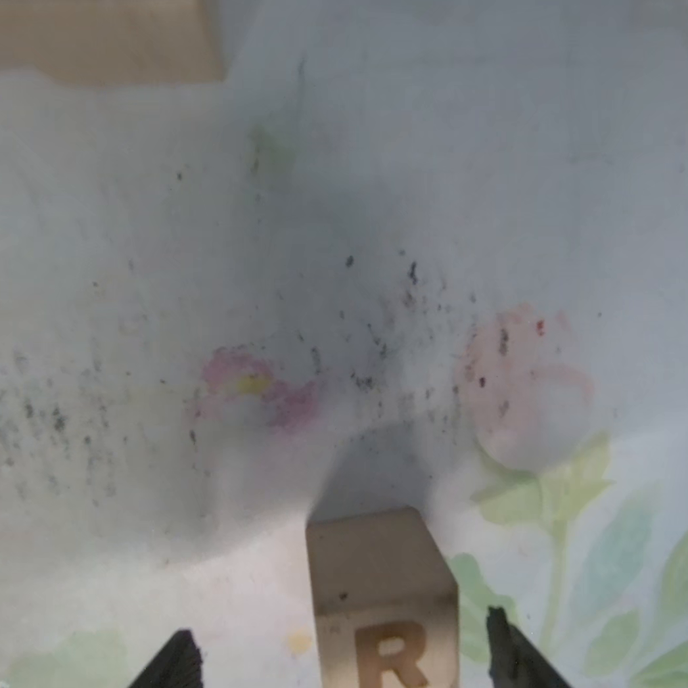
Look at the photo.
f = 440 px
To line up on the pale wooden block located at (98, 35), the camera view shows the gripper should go up.
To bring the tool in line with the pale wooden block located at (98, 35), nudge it left.
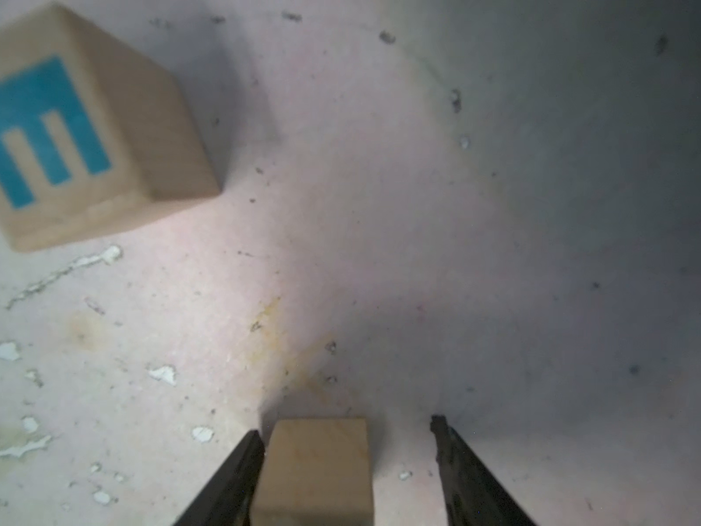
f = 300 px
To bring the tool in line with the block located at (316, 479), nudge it left.
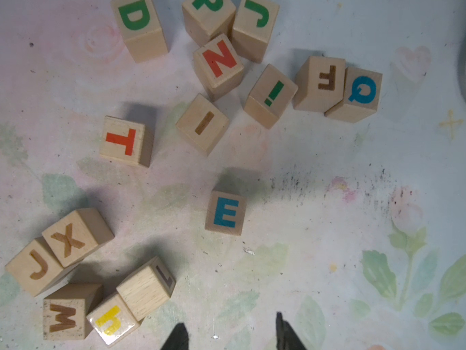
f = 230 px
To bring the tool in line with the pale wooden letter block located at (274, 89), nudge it right.
